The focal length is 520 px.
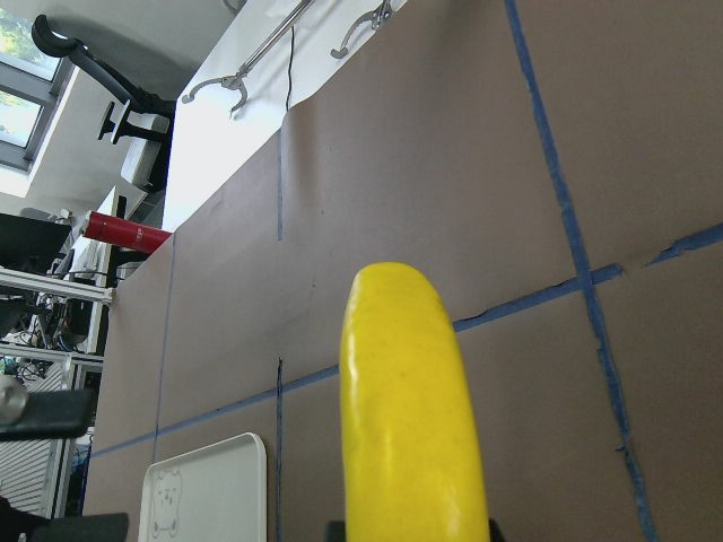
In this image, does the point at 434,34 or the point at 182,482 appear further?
the point at 182,482

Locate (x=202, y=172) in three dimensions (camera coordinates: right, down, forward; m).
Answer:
(-0.397, -0.241, 1.297)

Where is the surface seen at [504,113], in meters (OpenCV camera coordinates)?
(0.124, -0.137, 0.458)

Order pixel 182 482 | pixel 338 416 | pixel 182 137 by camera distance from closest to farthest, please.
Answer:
pixel 338 416, pixel 182 482, pixel 182 137

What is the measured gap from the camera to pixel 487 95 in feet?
1.569

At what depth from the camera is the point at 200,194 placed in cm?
126.7

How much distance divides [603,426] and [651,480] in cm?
4.0

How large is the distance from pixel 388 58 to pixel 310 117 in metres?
0.160

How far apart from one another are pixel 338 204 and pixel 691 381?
418 millimetres

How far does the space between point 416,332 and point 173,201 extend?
1.392 meters

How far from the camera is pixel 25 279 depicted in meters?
1.181

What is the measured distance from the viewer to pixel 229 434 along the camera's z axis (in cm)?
70.7

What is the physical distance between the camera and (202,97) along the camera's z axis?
142.6 centimetres

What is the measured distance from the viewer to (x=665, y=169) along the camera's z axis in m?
0.339

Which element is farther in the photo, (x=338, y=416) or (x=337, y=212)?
(x=337, y=212)

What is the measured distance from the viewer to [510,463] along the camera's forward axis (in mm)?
378

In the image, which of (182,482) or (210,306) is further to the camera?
(210,306)

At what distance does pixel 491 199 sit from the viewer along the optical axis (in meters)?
0.446

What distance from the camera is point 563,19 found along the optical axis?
0.430 m

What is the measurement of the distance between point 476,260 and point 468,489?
341mm

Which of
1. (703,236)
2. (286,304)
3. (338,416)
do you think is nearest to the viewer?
(703,236)

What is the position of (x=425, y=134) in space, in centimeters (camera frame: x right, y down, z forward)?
(6.4, -13.7, 53.2)

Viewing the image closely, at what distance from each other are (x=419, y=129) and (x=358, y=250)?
5.66 inches
